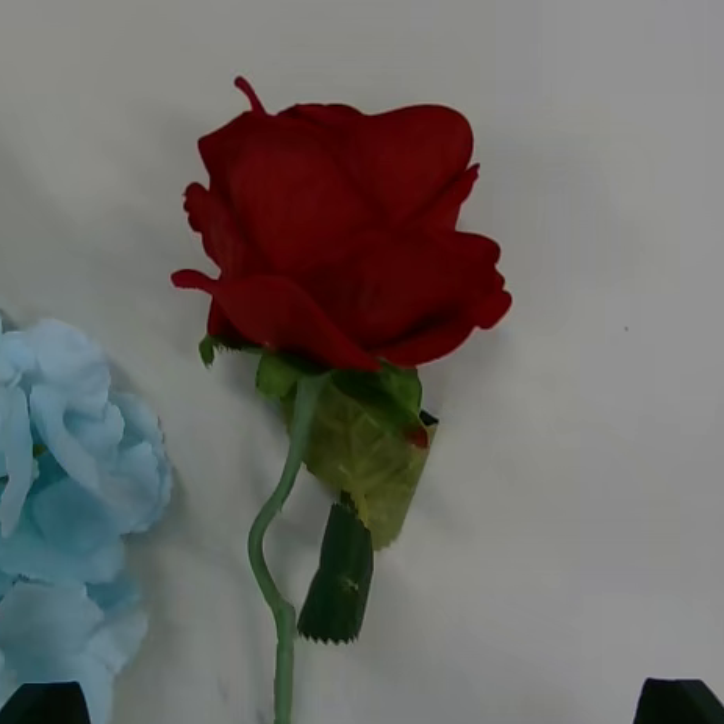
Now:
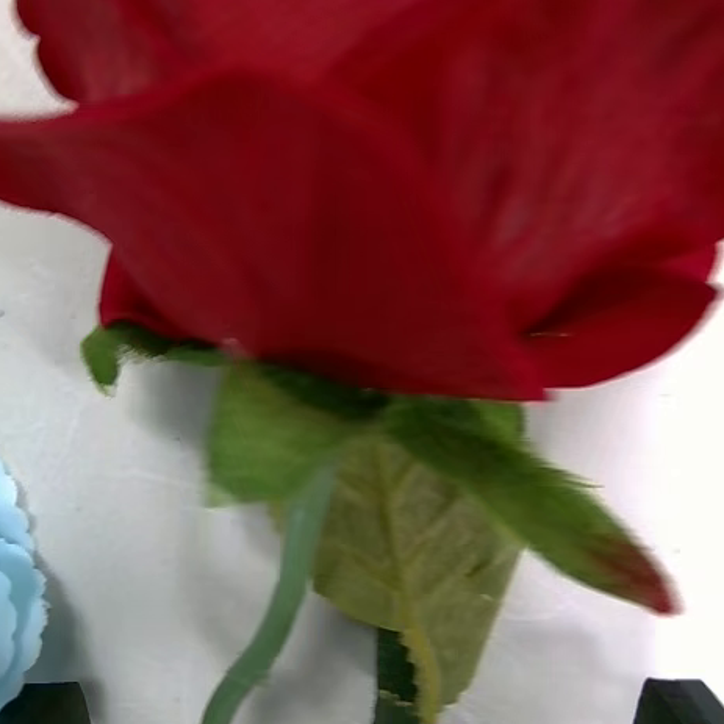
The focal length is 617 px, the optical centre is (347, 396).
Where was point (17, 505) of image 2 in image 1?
[158, 427]
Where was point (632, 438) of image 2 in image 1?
[490, 402]
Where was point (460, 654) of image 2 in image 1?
[390, 518]
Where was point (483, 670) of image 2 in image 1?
[405, 530]
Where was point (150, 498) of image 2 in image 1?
[226, 425]
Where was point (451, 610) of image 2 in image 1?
[384, 491]
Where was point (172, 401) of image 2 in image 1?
[240, 374]
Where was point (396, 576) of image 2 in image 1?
[352, 467]
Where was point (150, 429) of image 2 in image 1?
[228, 388]
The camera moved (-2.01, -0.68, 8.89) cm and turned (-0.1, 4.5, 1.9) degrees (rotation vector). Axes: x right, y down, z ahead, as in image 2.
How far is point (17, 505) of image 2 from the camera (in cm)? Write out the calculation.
Same point in image 1: (158, 427)
Lens distortion: small
With the camera's turn undone = (158, 427) rotated by (0.1, -4.5, -1.9) degrees = (105, 434)
Parallax in x = 105 - 17 = 88 px
Pixels from centre = 105 - 347 = -242 px
Depth = (focal length · move right - pixels from centre · move ahead) / parallax = (617 · (-2.01) - (-242) · 8.89) / 88 = (-1240.17 - (-2151.38)) / 88 = 911.21 / 88 = 10.4 cm
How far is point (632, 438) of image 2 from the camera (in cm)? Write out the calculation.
Same point in image 1: (490, 402)
Lens distortion: small
With the camera's turn undone = (490, 402) rotated by (0.1, -4.5, -1.9) degrees = (440, 397)
Parallax in x = 440 - 632 = -192 px
Pixels from centre = 440 - 347 = 93 px
Depth = (focal length · move right - pixels from centre · move ahead) / parallax = (617 · (-2.01) - 93 · 8.89) / (-192) = (-1240.17 - 826.77) / (-192) = -2066.94 / (-192) = 10.8 cm
